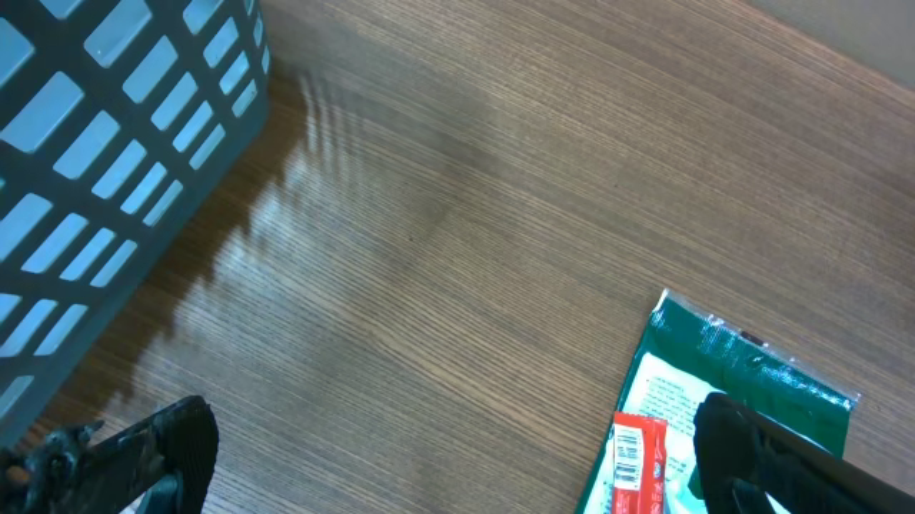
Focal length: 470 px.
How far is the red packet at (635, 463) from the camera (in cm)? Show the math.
Real size ≈ 3.1 cm
Endpoints: (614, 463), (666, 464)
Apparent size = √((666 − 614)² + (464 − 463)²) = 52 px
Distance from the camera = focal length × real size ÷ apparent size = 470 × 3.1 ÷ 52 = 28.0 cm
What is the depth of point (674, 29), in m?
0.366
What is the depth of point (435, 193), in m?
0.308
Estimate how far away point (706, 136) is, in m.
0.342
